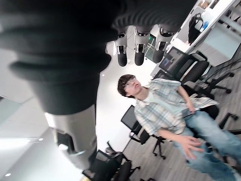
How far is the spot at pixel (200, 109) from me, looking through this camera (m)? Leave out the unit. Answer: 1.097
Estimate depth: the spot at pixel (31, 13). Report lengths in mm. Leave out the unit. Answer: 44
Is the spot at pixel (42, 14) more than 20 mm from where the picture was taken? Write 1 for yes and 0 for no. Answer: 1
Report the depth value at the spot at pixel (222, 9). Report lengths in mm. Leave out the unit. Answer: 1286
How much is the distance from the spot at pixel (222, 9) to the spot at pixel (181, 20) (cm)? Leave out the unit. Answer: 191.4
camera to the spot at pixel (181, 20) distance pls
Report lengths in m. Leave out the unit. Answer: 0.070
